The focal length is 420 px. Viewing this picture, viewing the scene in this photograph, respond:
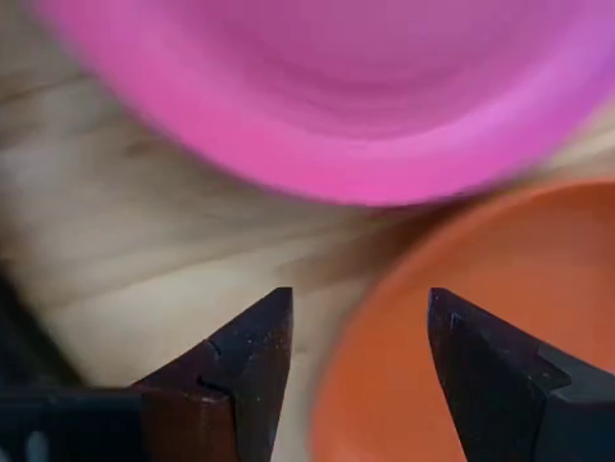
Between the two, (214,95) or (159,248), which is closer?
(214,95)

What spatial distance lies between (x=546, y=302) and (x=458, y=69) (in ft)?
0.450

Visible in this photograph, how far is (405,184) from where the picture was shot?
0.159m

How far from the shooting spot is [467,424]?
0.268ft

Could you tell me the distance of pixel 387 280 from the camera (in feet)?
0.576

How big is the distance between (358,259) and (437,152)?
0.186ft

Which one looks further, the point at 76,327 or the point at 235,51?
the point at 76,327

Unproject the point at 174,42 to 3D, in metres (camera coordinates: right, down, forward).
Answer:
(-0.040, -0.057, 0.128)

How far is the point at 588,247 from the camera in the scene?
0.196m

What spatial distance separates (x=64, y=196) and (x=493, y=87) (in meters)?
0.162

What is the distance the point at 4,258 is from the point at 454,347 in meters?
0.154

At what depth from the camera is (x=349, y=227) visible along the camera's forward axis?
175 millimetres

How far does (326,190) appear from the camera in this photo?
0.155m

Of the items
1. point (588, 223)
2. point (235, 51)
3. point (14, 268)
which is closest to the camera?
point (235, 51)

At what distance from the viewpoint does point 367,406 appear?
21.7 cm

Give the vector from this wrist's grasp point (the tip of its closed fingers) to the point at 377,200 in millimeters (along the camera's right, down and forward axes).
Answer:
(11, -31, 50)

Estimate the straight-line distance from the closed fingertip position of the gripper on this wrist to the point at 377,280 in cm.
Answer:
8.2

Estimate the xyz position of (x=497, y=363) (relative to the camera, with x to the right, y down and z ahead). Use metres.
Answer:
(0.033, 0.023, 0.069)

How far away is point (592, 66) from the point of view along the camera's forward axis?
6.10 inches

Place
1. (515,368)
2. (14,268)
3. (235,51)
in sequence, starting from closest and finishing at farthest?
(515,368) < (235,51) < (14,268)

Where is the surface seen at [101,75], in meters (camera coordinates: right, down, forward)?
(-0.063, -0.048, 0.130)

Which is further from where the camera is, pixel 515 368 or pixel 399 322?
pixel 399 322

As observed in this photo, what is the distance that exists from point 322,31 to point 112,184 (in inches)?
3.52

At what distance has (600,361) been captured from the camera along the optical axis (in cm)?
22.3

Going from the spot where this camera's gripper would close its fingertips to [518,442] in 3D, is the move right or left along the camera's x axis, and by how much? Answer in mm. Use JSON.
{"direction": "right", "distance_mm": 18}

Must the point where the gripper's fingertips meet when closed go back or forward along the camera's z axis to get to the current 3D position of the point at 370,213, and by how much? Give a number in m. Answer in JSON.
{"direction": "forward", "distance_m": 0.065}

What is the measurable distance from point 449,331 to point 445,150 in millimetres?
92
